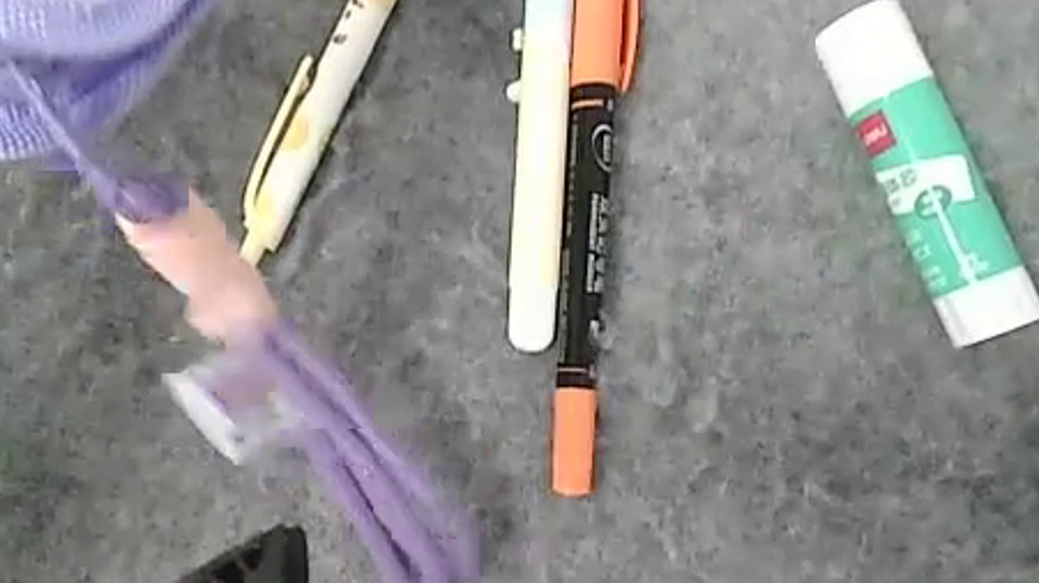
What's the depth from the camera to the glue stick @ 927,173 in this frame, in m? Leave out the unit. 0.238
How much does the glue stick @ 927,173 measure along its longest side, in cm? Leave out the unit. 8.4
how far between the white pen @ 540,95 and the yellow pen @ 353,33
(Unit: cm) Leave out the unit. 5.2
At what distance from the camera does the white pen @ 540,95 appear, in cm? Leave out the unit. 25.9
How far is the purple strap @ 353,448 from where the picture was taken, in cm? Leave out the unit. 26.6
